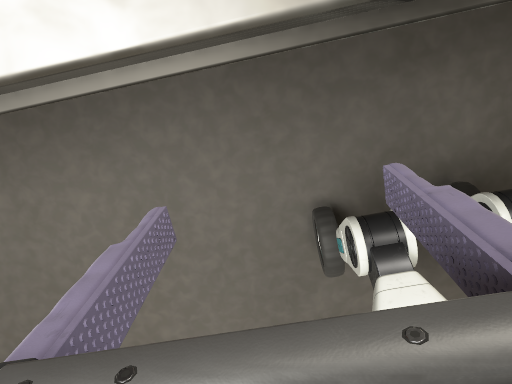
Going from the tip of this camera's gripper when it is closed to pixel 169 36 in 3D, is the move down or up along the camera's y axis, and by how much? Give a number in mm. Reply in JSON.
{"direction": "up", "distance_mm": 109}

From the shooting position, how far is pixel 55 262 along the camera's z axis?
3.922 feet

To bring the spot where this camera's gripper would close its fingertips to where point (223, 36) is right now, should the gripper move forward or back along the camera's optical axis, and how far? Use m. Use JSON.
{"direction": "forward", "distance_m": 0.026}

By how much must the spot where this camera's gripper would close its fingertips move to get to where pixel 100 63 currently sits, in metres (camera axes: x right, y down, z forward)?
(-0.118, -0.096, 0.031)

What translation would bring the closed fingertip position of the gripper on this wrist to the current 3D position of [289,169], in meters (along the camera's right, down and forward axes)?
(0.093, -0.077, 0.868)

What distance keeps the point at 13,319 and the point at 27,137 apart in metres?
0.696

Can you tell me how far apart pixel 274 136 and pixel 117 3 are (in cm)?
83.8

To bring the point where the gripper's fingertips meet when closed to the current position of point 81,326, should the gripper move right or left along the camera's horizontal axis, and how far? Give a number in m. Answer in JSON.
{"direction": "left", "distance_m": 0.069}

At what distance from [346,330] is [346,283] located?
1.201 m

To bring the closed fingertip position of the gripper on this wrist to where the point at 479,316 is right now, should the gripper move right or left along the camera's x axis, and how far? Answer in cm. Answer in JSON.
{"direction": "right", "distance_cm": 3.2}

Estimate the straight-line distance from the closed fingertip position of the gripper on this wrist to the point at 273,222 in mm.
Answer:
931

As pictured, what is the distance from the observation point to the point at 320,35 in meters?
0.276

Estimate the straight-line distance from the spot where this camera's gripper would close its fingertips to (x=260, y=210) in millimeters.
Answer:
914

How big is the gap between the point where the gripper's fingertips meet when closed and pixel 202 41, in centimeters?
12.3

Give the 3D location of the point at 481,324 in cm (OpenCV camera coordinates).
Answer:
(4.2, 2.5, 6.5)

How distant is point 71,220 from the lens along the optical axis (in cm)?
114.5

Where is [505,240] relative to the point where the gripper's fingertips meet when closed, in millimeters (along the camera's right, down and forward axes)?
(65, 7, -102)

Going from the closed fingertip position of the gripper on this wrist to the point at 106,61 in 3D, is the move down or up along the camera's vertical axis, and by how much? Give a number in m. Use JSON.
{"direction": "up", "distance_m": 0.097}

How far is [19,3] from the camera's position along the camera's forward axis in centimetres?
22.2

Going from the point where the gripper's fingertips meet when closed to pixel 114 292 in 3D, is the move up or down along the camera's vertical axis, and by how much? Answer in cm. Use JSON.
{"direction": "down", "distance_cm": 3.2}
